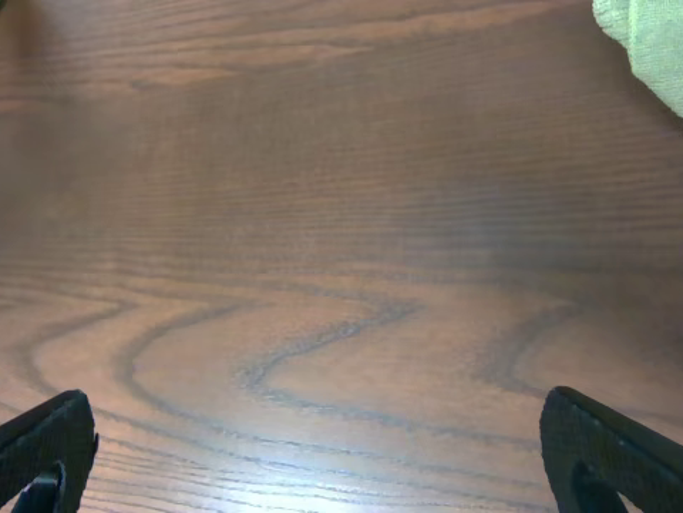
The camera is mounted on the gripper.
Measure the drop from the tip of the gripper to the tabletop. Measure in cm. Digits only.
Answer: 16.6
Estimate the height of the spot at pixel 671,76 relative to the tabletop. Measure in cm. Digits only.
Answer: 1.7
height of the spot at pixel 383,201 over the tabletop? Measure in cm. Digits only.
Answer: 0.0
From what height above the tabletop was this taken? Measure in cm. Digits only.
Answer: 26.2
